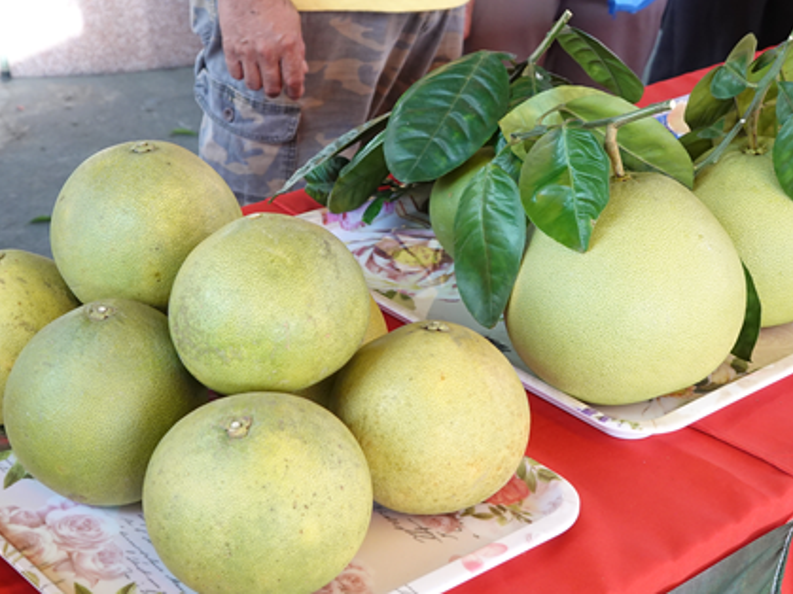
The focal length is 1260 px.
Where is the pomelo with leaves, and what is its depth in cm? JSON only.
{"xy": [788, 157], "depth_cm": 88.9}
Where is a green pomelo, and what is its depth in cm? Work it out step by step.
Pixel: (631, 297)
Edge pixels: (527, 364), (727, 237)
Apparent size = sqrt((727 - 527)^2 + (364 - 237)^2) = 237 px
Real size: about 15.5 cm
Distance from the camera = focal length * real size / apparent size = 1260 * 15.5 / 237 = 82.4 cm
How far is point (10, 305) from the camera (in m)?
0.786
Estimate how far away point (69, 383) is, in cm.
71.6
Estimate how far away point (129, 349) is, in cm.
73.3
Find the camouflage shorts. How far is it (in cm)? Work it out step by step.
Pixel: (330, 89)
Edge pixels: (199, 140), (462, 19)
Apparent size = sqrt((462 - 199)^2 + (140 - 19)^2) = 289 px
Real size: about 35.3 cm
Distance from the camera = focal length * real size / apparent size = 1260 * 35.3 / 289 = 153.9 cm
